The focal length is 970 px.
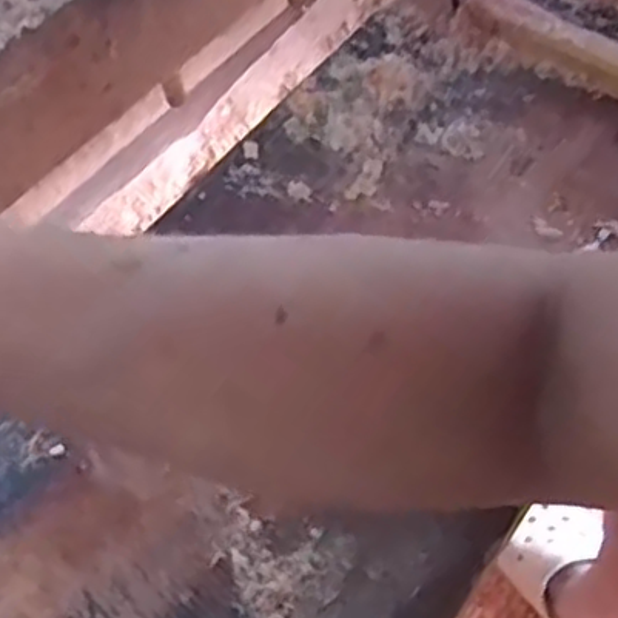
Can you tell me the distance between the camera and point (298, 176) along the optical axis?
0.502 metres

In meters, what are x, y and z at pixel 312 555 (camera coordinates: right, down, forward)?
(0.001, 0.100, 0.392)

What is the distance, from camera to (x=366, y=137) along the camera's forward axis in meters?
0.515

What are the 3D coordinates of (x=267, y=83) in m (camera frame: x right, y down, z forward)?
(-0.062, -0.336, 1.450)

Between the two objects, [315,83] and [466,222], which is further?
[315,83]

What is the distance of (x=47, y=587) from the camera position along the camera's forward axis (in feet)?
1.287

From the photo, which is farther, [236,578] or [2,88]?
[2,88]

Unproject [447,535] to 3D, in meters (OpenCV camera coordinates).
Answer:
(0.056, 0.092, 0.388)

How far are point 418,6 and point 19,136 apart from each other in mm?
255

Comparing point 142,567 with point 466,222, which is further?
point 466,222

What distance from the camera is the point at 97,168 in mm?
1300

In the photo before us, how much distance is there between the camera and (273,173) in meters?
0.505

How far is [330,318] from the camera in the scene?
305mm

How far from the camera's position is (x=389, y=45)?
0.554m

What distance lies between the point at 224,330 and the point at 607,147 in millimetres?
299

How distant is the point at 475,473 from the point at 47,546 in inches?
7.28

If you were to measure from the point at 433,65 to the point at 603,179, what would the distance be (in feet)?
0.385

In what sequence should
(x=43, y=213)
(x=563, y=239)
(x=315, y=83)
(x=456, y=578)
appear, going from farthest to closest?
1. (x=43, y=213)
2. (x=315, y=83)
3. (x=563, y=239)
4. (x=456, y=578)

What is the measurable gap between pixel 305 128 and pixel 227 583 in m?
0.248

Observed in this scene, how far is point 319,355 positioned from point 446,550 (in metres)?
0.128

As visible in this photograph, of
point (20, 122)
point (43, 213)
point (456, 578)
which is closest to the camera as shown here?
point (456, 578)

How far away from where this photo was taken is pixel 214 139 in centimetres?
142.4

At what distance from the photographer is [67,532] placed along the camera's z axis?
0.404 metres
